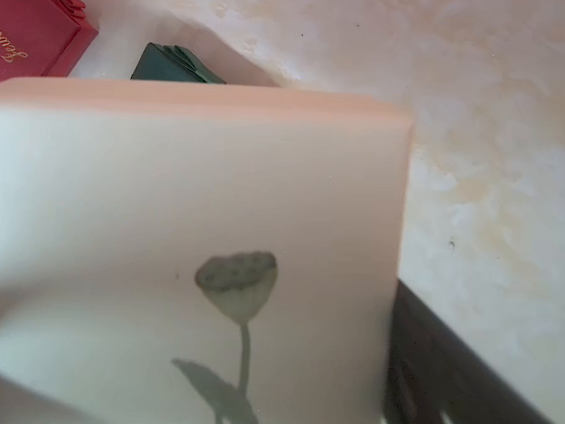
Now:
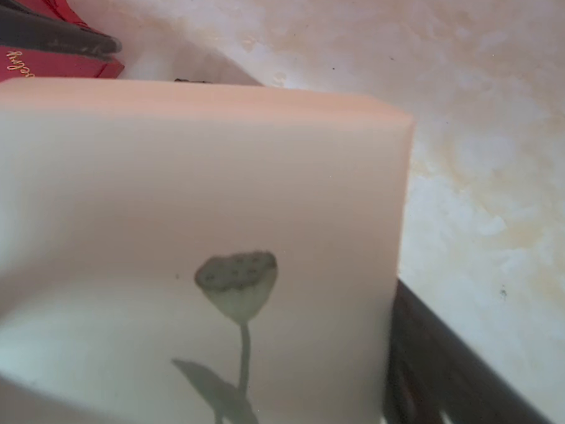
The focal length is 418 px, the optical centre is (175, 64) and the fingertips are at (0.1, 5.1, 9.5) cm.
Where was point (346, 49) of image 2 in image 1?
[315, 16]
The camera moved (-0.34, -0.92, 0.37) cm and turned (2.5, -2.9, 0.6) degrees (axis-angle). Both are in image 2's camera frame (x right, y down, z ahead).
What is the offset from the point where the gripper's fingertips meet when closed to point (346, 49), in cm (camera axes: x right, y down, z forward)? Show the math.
Match in image 1: (315, 16)
Lens distortion: small, but non-square pixels can throw off triangulation
Depth by eye ≈ 24.5 cm
Right of the camera = (x - centre x) * depth / focal length = (346 - 175) * 24.5 / 418 = 10.0 cm
Down from the camera = (y - centre y) * depth / focal length = (49 - 64) * 24.5 / 418 = -0.9 cm
From the fingertips = (right, down, depth) - fingertips = (10.0, -0.9, 24.5) - (0.1, 5.1, 9.5) = (9.9, -6.0, 15.0) cm
Between the fingers? no
